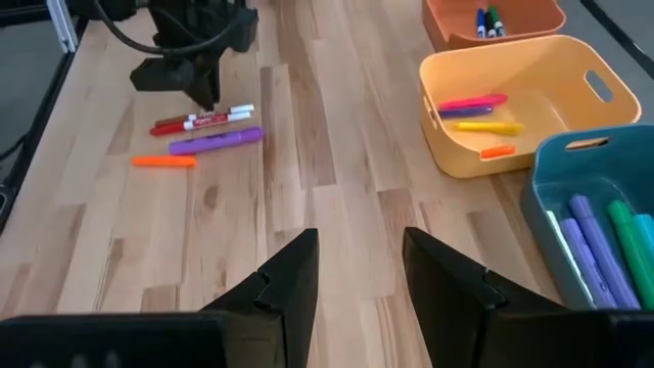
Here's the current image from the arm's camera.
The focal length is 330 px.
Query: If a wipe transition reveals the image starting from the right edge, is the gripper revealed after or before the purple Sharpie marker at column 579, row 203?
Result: After
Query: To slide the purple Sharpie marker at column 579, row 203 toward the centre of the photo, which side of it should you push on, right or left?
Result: Right
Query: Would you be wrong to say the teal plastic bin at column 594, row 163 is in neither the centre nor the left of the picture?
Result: No
